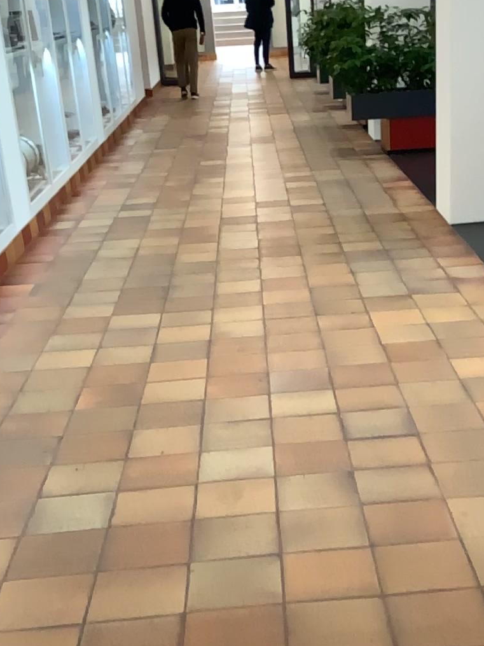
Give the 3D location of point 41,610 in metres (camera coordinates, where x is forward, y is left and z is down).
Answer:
(2.59, 0.51, 0.73)

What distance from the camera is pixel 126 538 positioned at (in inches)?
114

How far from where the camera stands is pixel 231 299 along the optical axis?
198 inches

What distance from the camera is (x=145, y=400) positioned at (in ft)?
12.9

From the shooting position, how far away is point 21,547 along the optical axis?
2.91m

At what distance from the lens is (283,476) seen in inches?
126

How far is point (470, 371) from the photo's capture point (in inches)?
154

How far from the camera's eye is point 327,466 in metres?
3.24

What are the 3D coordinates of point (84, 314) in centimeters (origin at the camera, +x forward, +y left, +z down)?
(501, 76, -4)

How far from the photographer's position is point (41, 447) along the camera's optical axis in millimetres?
3585

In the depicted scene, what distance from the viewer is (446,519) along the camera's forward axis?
285 centimetres

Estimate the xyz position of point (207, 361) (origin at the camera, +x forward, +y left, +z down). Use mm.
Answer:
(4254, 141, 163)
